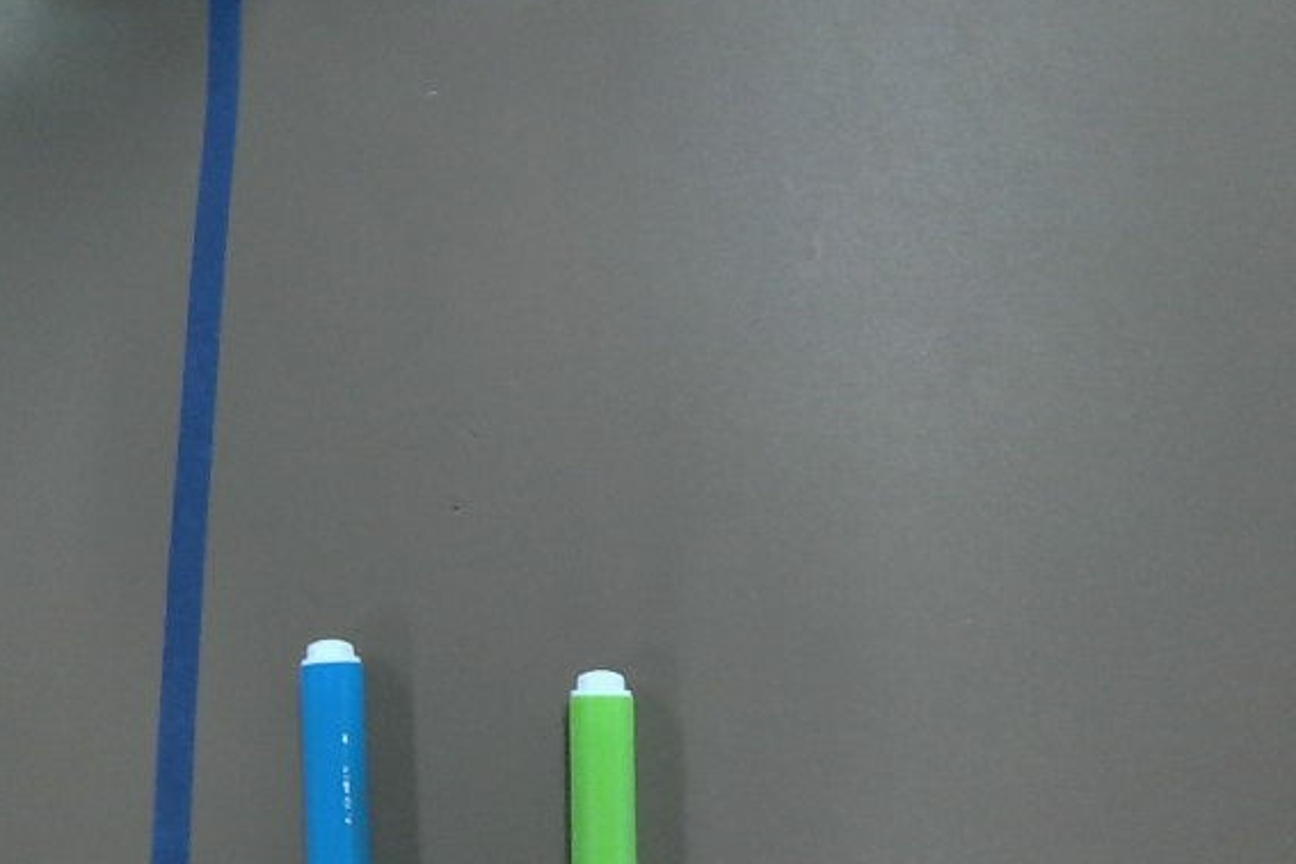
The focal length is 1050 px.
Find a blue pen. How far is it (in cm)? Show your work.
Position in the image: (332, 682)
Edge pixels: (307, 845), (369, 842)
Apparent span = sqrt((369 - 307)^2 + (845 - 842)^2) = 62 px
Physical span: about 1.5 cm
Distance = focal length * physical span / apparent span = 1050 * 1.5 / 62 = 25.4 cm
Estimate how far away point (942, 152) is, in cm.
29.2
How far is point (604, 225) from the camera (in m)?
0.297
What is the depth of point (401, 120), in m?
0.311
